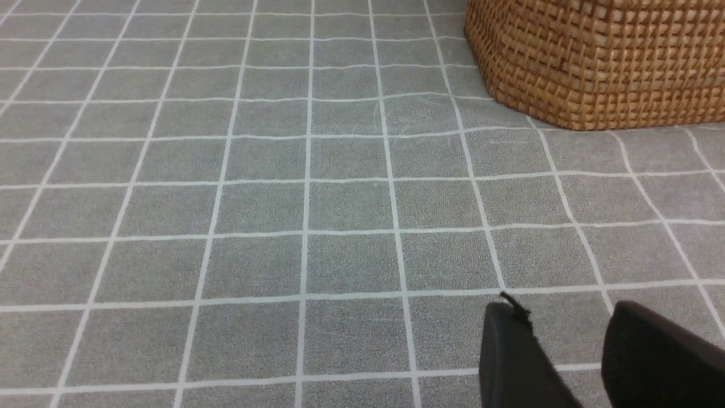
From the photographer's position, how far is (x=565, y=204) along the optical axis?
0.28 m

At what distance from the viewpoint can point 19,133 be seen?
0.31 meters

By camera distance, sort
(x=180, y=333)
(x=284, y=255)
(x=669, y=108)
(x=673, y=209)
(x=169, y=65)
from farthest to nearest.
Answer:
(x=169, y=65) → (x=669, y=108) → (x=673, y=209) → (x=284, y=255) → (x=180, y=333)

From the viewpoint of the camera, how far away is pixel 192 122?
320 mm

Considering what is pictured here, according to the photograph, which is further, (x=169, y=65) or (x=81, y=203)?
(x=169, y=65)

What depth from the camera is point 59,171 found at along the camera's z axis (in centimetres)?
28.7

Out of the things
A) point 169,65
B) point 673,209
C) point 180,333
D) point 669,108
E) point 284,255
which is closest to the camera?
point 180,333

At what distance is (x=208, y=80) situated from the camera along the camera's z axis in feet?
1.15

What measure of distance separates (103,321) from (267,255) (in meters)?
0.08

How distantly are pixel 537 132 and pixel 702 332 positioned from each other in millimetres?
145

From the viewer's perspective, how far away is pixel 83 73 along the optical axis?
35.1 centimetres

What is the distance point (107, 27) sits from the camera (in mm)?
394

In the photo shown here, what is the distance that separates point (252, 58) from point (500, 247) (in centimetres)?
22.6

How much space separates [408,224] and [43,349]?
0.17 meters

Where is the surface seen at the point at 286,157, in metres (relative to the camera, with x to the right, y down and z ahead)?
(-0.046, -0.031, 0.301)

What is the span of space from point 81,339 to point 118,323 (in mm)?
15

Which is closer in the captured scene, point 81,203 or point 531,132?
point 81,203

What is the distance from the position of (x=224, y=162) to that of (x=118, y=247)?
0.07m

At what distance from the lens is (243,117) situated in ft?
1.06

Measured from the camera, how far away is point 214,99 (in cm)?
33.7

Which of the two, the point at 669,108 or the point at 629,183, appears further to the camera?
the point at 669,108

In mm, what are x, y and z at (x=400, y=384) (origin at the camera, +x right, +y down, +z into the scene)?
(14, 72, 211)

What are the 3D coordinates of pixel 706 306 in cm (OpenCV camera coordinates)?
(16.0, 4.5, 24.1)
